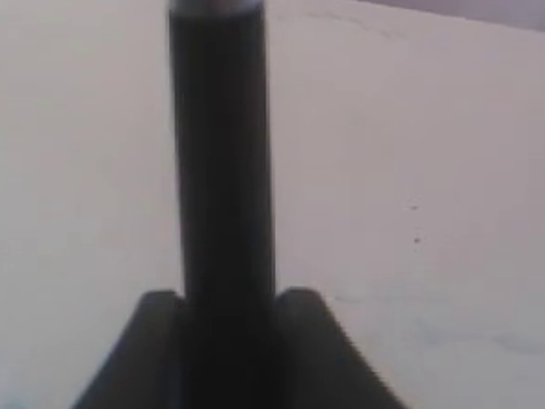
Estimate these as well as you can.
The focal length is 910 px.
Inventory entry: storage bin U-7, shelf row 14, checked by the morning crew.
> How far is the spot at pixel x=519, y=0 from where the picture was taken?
647 mm
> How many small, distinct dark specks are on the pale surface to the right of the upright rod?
Two
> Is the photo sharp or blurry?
The photo is blurry, with soft edges on the dark objects in the foreground.
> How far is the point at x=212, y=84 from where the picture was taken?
90 mm
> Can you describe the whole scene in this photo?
A dark, upright rod-like object stands in front of a plain, pale surface, with dark gripper-like fingers on either side of its lower part. The pale background has a couple of small dark specks on the right and some faint smudges lower down.
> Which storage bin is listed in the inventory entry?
U-7
